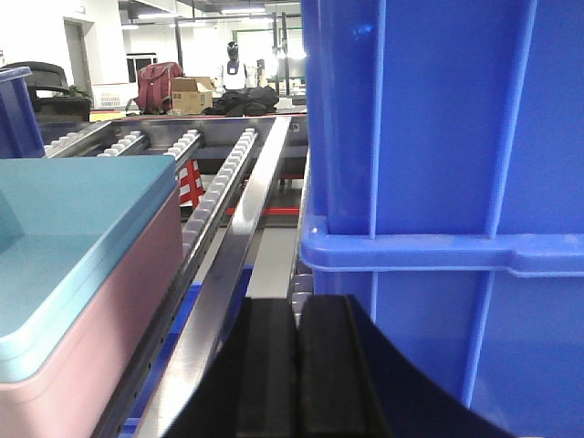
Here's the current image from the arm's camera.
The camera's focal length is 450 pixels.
the point at (429, 90) distance from lens (cm): 22.6
viewer distance to the point at (409, 268) (cm): 25.3
dist the point at (412, 105) to the point at (247, 397) (cm): 18.6
camera range to the point at (247, 397) (cm): 7.7
the point at (124, 228)–the point at (466, 167) distance (cm): 26.0
straight-line distance the point at (429, 90) to the point at (158, 351) (cm): 35.3
larger camera distance the point at (158, 351) or the point at (124, 228): point at (158, 351)
depth of the point at (466, 167) (cm): 24.2
